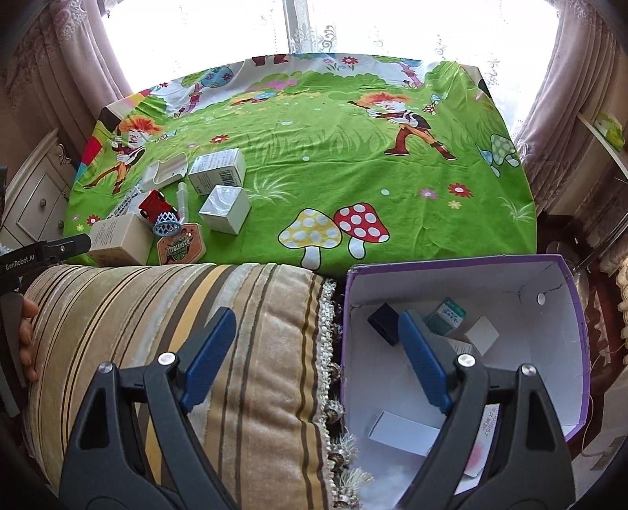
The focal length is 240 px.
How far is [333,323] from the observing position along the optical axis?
193mm

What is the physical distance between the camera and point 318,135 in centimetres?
35.8

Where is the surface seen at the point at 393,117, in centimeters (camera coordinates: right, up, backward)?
(13.8, 23.1, -38.7)

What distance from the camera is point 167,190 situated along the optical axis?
1.047 ft

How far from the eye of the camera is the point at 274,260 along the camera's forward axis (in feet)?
0.78

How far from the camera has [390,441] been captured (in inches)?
7.17

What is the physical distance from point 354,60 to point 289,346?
699 millimetres

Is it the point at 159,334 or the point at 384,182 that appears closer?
the point at 159,334

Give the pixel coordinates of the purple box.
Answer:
(566, 276)

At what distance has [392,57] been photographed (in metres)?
0.52

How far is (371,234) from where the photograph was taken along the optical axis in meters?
0.25

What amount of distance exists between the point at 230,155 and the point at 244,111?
245 mm

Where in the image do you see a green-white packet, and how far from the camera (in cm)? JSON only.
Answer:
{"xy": [448, 313], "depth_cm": 22.3}

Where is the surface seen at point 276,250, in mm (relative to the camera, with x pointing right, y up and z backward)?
(-43, -7, -244)

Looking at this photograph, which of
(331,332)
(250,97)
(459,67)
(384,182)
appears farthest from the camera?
(250,97)

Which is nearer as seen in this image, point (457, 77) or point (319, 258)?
point (319, 258)

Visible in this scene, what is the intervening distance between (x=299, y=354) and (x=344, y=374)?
0.05m

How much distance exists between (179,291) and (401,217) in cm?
22.9

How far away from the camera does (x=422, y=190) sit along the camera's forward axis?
0.28 m
